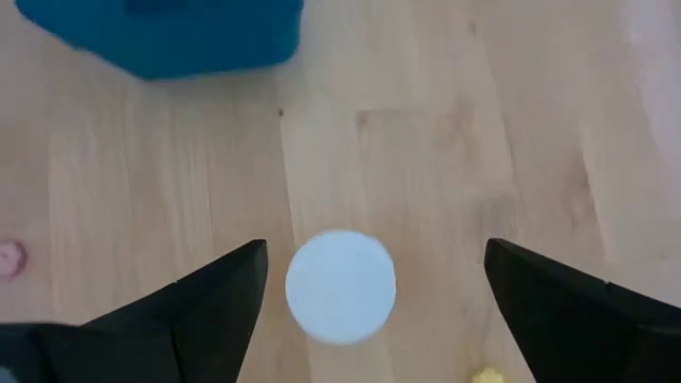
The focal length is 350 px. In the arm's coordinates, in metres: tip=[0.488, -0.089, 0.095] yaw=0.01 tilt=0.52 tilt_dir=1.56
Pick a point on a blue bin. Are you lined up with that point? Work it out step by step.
Blue bin: at (168, 38)
Spot straight below the gripper: (367, 251)
Gap right in the image ≈ -0.094 m
Gap up in the image ≈ 0.101 m
Image right, in the arm's axes = (cos(yaw), sin(yaw)) = (cos(0.01), sin(0.01)) = (1.000, 0.010)
Image up, in the arm's axes = (-sin(yaw), cos(yaw)) = (-0.010, 1.000)
Move = gap right × image right + gap up × image up = -0.094 × (1.000, 0.010) + 0.101 × (-0.010, 1.000) = (-0.095, 0.100) m
Goal = tip + move = (0.488, -0.089) + (-0.095, 0.100) = (0.393, 0.011) m
Distance to move = √((-0.095)² + 0.100²) = 0.138 m
Lined up (within 0.02 m)? 0.138 ≥ 0.02, so no
